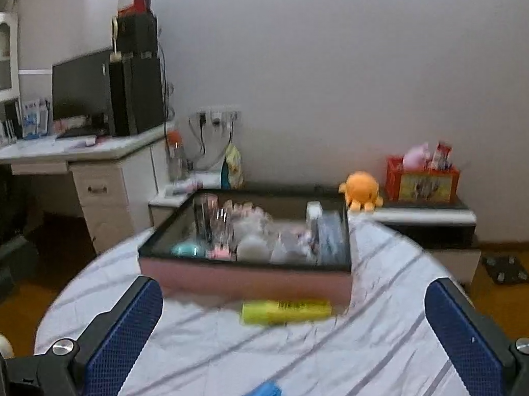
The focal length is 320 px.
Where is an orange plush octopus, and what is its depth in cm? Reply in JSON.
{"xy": [361, 190], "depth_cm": 129.3}
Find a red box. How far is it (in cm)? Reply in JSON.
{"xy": [421, 185], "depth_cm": 133.9}
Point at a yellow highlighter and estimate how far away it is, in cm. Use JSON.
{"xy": [313, 310], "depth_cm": 34.2}
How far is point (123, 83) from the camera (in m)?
1.19
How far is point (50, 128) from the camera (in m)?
1.67
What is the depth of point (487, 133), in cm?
140.7
